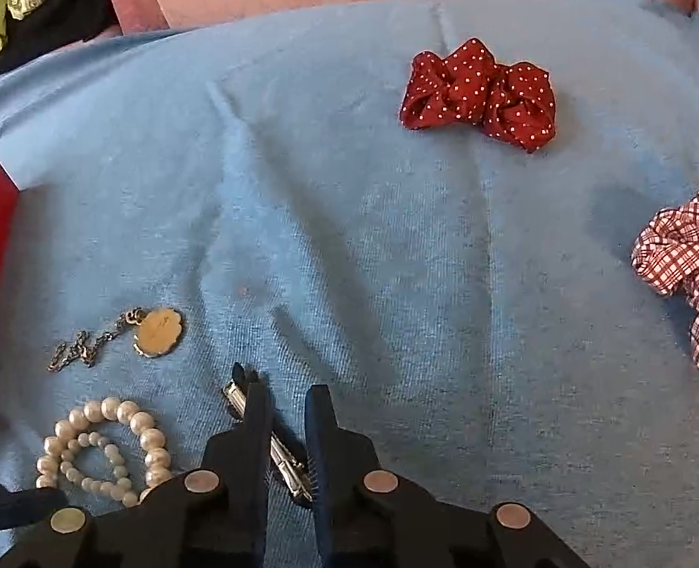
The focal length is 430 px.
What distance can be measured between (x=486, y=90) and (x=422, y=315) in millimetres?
128

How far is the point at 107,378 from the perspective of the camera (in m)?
0.168

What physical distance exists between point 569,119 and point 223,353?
23.7 cm

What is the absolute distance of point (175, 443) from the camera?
148 millimetres

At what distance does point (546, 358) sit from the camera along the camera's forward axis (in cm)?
15.1

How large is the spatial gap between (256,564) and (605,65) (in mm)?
368

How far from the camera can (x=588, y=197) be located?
192 mm

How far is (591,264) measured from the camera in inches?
6.72

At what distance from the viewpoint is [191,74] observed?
336mm

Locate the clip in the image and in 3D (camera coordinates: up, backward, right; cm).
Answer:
[283,457], at (-5.9, -13.6, -2.1)

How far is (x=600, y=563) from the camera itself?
102 millimetres

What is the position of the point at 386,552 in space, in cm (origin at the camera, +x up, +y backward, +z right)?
(-4.8, -6.7, 0.8)

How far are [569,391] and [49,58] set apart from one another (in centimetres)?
65.2

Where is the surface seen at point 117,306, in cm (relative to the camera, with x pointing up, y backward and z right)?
(-1.2, -19.2, -11.5)

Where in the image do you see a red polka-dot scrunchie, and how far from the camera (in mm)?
[479, 92], 203 mm

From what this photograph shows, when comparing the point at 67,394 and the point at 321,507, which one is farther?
the point at 67,394

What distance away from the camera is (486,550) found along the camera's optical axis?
0.066 m

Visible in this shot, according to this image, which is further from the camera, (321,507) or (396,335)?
(396,335)

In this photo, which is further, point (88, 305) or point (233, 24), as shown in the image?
point (233, 24)
